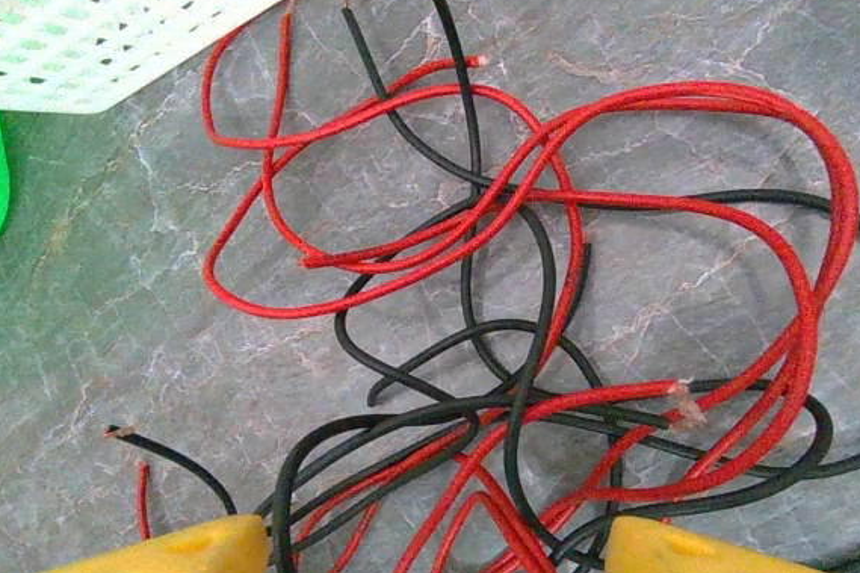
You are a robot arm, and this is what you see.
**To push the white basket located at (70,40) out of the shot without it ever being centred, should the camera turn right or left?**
Right

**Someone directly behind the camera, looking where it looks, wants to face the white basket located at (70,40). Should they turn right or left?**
Left

